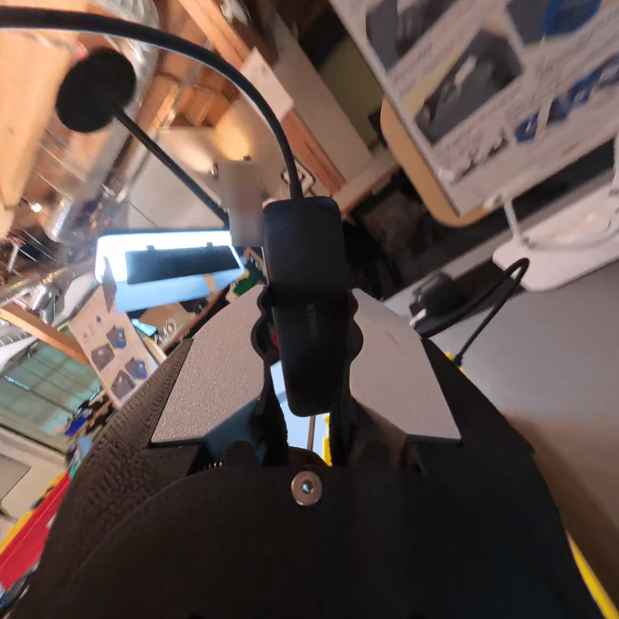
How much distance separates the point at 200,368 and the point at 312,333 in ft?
0.22

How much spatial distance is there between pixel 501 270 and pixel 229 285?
89.36 inches

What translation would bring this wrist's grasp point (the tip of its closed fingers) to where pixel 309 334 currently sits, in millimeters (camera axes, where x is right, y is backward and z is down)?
(1, 7, 23)

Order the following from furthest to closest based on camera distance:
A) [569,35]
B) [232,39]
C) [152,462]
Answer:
[232,39]
[569,35]
[152,462]

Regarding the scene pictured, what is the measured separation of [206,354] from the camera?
0.09 m

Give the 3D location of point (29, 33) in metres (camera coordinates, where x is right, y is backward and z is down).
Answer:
(-1.935, -1.793, -1.906)

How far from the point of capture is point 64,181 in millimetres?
2998

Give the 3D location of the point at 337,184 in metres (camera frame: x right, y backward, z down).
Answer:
(0.271, -2.491, -1.195)

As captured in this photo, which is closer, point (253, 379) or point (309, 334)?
point (253, 379)

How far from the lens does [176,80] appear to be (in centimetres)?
361.5

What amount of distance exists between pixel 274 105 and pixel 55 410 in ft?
20.87

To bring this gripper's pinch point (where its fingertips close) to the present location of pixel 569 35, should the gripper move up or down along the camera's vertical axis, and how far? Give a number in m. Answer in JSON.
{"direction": "up", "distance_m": 0.313}

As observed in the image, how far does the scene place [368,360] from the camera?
0.08 meters

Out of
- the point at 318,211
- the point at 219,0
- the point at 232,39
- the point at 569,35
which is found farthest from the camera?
the point at 219,0

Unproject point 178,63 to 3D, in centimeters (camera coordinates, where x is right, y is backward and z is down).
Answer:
(-177.5, -352.5, -333.2)

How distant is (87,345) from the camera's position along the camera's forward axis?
2.932ft

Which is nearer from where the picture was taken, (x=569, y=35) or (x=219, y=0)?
(x=569, y=35)

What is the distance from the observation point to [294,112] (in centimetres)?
221.0

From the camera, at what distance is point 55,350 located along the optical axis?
4.96 m

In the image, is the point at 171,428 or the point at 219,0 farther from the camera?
the point at 219,0

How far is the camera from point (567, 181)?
0.90m

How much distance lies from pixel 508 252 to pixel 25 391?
717.9 cm

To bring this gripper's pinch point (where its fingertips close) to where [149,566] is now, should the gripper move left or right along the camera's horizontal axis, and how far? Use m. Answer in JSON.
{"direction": "left", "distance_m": 0.024}

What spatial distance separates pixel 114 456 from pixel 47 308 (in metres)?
6.29

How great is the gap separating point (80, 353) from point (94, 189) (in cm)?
264.5

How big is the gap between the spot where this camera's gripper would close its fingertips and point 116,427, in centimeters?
10.0

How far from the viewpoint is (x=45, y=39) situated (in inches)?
73.44
